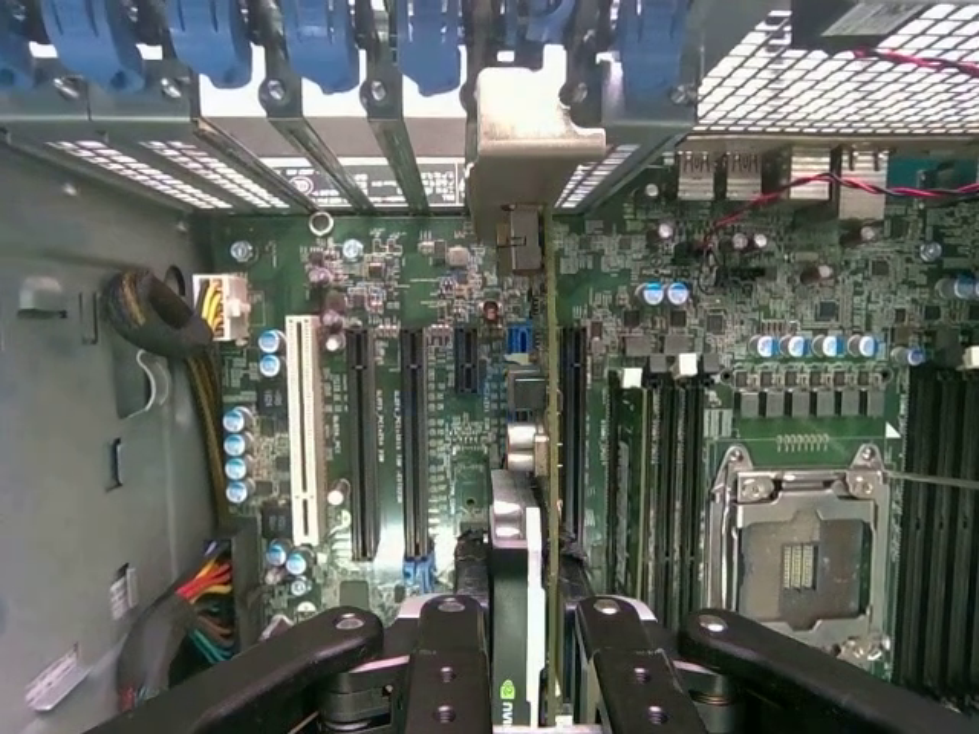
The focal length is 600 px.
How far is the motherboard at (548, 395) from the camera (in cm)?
24.0
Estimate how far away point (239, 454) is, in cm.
22.7
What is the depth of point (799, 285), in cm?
23.7
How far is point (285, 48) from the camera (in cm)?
11.6
